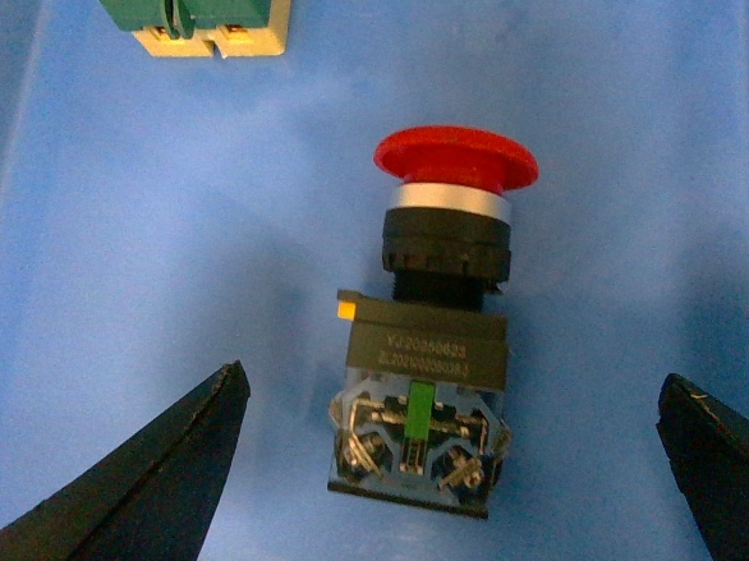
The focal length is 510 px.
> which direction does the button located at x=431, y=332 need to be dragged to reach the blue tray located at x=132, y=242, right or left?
left
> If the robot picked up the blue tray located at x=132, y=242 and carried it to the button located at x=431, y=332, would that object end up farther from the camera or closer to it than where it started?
closer
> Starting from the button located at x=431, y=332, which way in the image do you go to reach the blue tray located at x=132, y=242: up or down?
up
